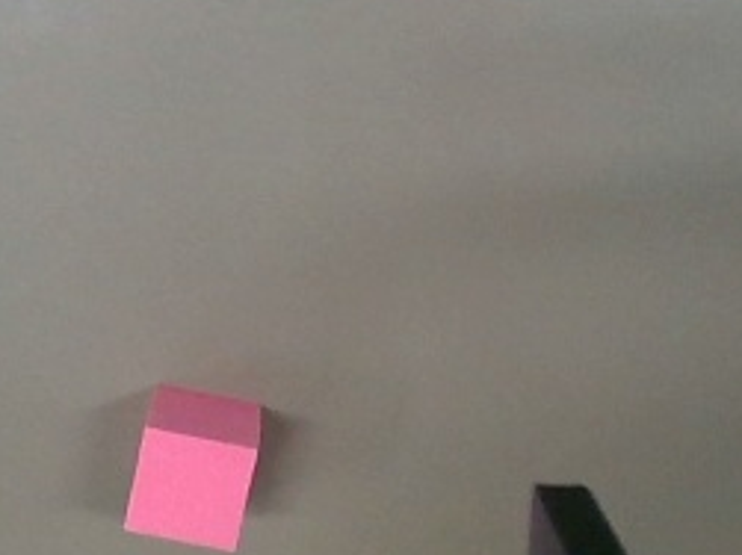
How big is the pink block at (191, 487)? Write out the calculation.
Real size ≈ 7.9 cm
Edges: (180, 542), (210, 394)
Size in pixels = √((210 − 180)² + (542 − 394)²) = 151 px
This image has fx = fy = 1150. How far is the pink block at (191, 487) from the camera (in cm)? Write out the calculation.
Depth = focal length × real size / size in pixels = 1150 × 7.9 / 151 = 60.2 cm
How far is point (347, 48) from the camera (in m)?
0.62
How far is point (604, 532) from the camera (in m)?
0.14
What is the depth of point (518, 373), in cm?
64.8
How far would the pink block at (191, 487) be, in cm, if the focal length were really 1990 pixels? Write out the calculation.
Depth = focal length × real size / size in pixels = 1990 × 7.9 / 151 = 104.1 cm
